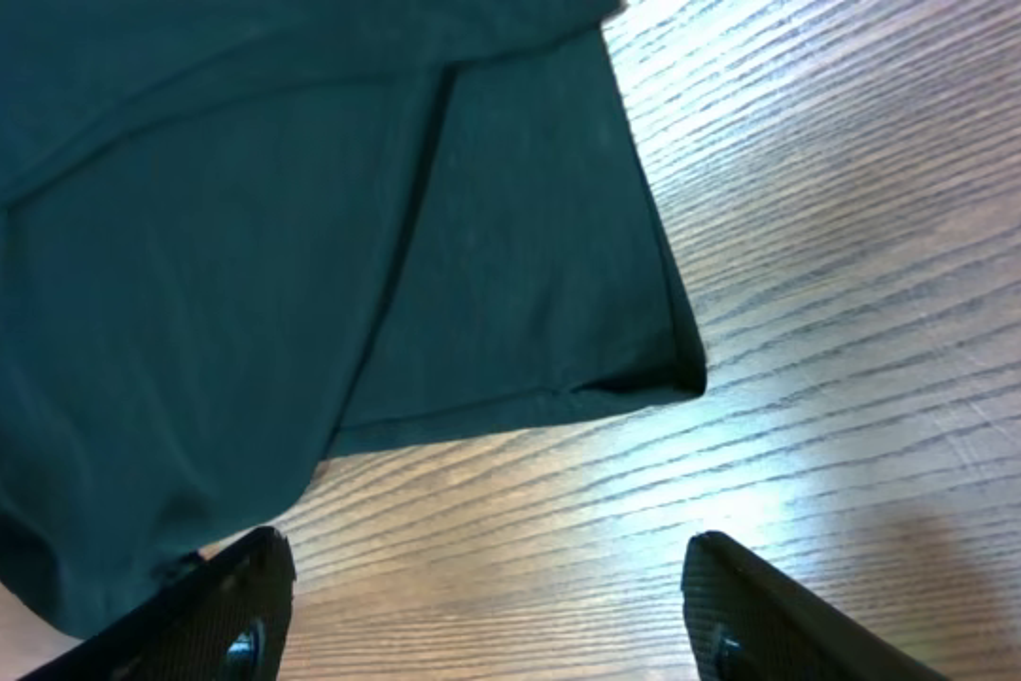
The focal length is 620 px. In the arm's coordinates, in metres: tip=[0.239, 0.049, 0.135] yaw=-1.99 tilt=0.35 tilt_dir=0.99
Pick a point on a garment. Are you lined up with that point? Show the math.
Garment: at (275, 235)
Where the gripper would land: (624, 297)
Error right in the picture ≈ -0.151 m
Error up in the picture ≈ 0.010 m
Picture right, in the arm's axes = (cos(yaw), sin(yaw)) = (cos(-1.99), sin(-1.99)) = (-0.407, -0.913)
Picture up, in the arm's axes = (-sin(yaw), cos(yaw)) = (0.913, -0.407)
Move = error right × picture right + error up × picture up = -0.151 × (-0.407, -0.913) + 0.010 × (0.913, -0.407) = (0.071, 0.134) m
Goal = tip + move = (0.239, 0.049) + (0.071, 0.134) = (0.310, 0.183) m
Length of the move = √(0.071² + 0.134²) = 0.152 m
Lined up (within 0.02 m)? 0.152 ≥ 0.02, so no
